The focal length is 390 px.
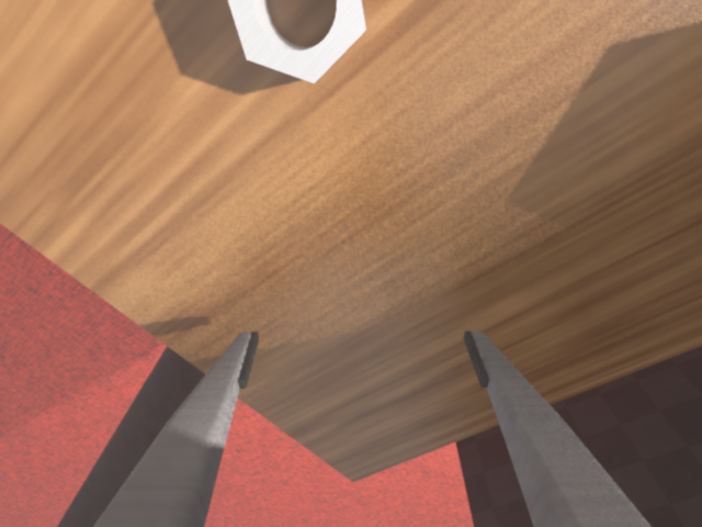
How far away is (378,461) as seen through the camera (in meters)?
0.228

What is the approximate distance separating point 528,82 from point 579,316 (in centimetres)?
10.2

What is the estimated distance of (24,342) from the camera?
1348 mm

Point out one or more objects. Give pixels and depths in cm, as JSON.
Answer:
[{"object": "nut", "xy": [292, 60], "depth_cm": 10.2}]

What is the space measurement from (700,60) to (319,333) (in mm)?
161

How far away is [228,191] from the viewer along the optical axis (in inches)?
5.51

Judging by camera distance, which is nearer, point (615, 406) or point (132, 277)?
point (132, 277)

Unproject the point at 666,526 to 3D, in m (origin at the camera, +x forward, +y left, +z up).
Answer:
(0.289, -0.237, -0.197)

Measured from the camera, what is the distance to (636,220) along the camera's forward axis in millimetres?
141

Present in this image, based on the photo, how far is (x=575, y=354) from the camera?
177 millimetres

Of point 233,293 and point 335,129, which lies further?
point 233,293

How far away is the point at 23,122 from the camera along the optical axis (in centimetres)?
12.9

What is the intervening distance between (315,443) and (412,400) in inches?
2.57

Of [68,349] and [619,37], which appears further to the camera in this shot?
[68,349]

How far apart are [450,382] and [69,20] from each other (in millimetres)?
200

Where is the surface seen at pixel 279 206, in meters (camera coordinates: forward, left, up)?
(0.143, 0.027, 0.021)

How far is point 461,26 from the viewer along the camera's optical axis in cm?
11.1

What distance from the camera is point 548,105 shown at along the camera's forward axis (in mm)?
122
